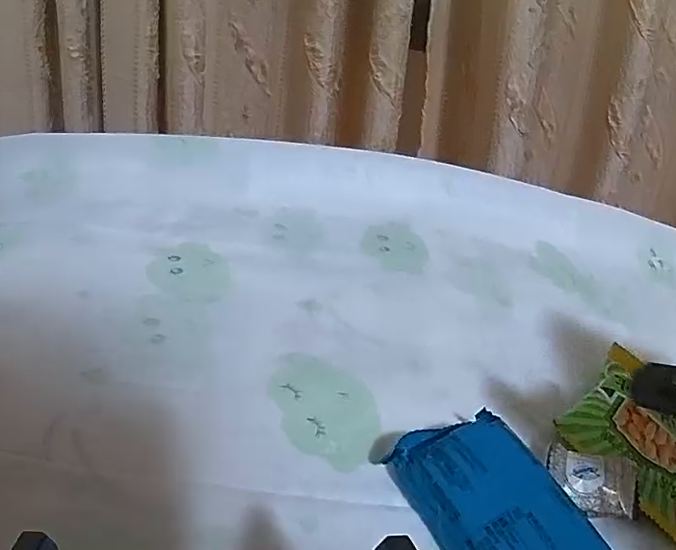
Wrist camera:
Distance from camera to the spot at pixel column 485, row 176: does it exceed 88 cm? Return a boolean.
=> false
